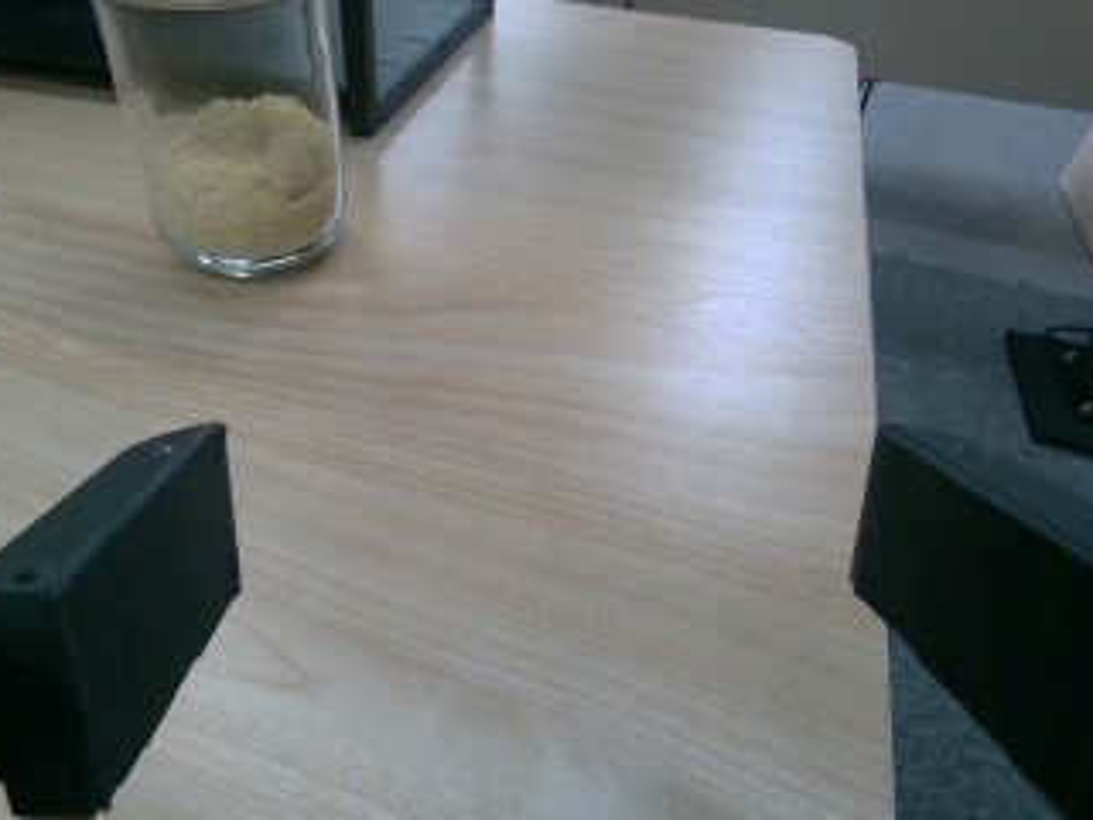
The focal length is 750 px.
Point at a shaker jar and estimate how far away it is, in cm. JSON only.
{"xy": [220, 66], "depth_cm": 18.7}
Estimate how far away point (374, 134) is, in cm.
31.5
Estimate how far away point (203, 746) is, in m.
0.126
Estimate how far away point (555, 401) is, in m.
0.195
